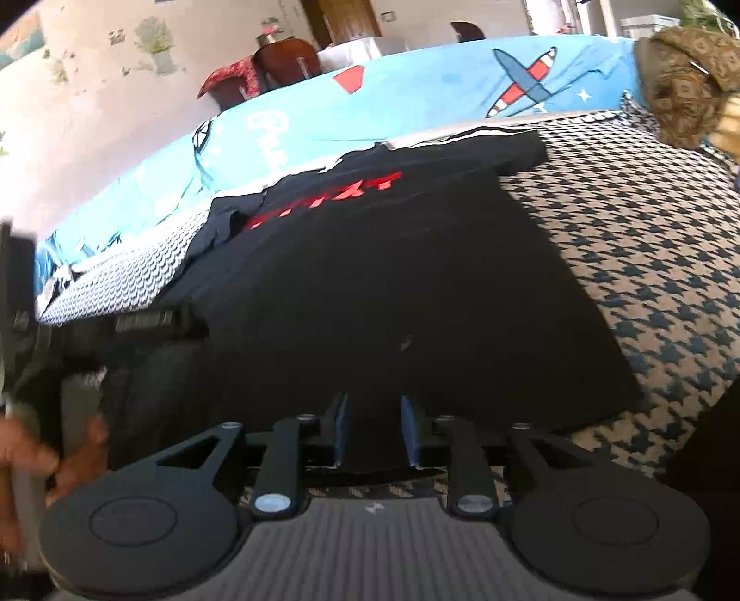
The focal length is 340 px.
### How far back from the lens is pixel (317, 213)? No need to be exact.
40 cm

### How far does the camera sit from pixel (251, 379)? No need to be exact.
22 cm

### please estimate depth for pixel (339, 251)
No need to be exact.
31 cm

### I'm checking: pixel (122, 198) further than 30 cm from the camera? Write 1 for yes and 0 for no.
1

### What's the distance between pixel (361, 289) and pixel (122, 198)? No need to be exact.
79 cm

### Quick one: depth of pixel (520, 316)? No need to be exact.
19 cm

